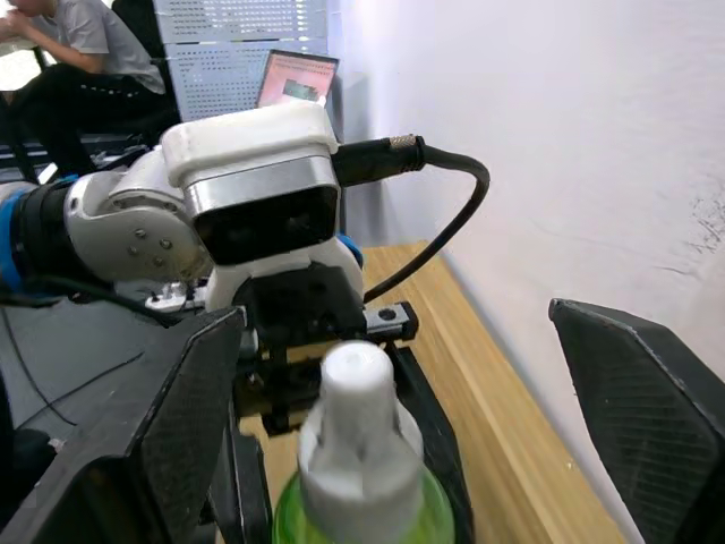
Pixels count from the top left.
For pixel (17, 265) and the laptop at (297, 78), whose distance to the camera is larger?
The laptop at (297, 78)

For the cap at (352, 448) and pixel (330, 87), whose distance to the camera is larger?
Pixel (330, 87)

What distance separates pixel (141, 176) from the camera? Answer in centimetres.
21.2 cm

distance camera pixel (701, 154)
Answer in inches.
8.9 in

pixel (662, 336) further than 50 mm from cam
Yes

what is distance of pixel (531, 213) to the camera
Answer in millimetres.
394 mm

